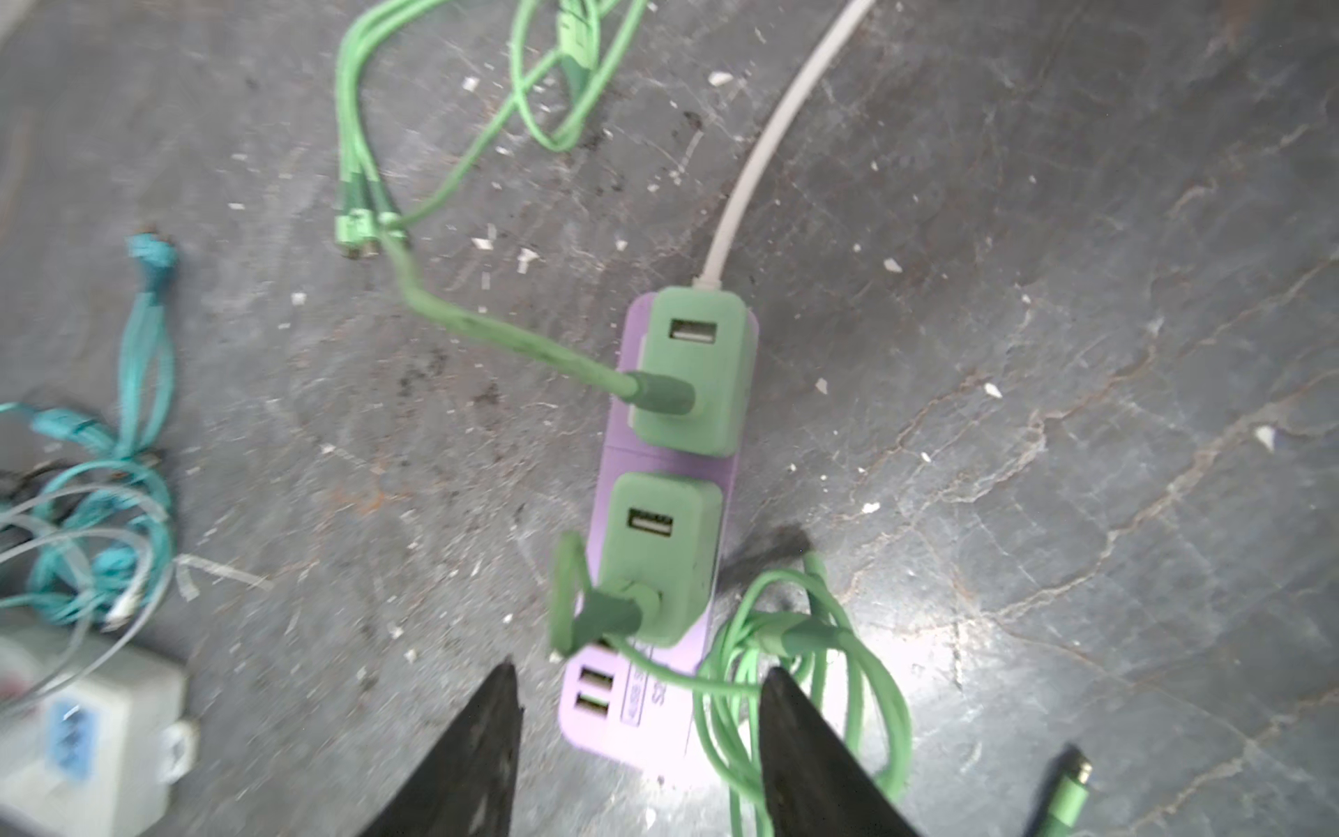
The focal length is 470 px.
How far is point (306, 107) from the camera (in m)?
0.255
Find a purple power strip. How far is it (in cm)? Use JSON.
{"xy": [639, 734], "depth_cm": 16.8}
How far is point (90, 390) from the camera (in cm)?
28.7
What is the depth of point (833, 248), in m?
0.188
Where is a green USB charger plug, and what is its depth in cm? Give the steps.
Pixel: (648, 600)
Endpoints: (628, 636), (645, 473)
Size in the image = √((645 − 628)² + (636 − 473)²) = 164 px
Actual size ≈ 3.8 cm
Depth = focal length × actual size ÷ size in the image = 470 × 3.8 ÷ 164 = 10.9 cm
